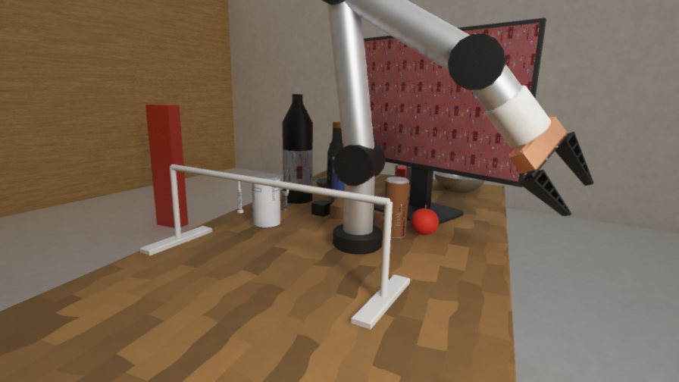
What depth would a depth sensor at the camera report for the spot at pixel (439,189)? (in cm)
136 centimetres

Along the viewing direction, how far away is the spot at pixel (373,261)? (in cm)
77 centimetres

Depth estimate for the bottle at (298,150), please. (in cm)
111 centimetres

What's the depth to the can at (399,201)? (in cm)
86 centimetres

What's the range from the camera to the bowl at (458,183)? (in cm)
127 centimetres

What is the Euclidean distance between the block at (320,208) and the bottle at (298,150)? (in cm)
19 centimetres

Work out how far the block at (320,208) is from the camera's viewpoint. (in cm)
103 centimetres

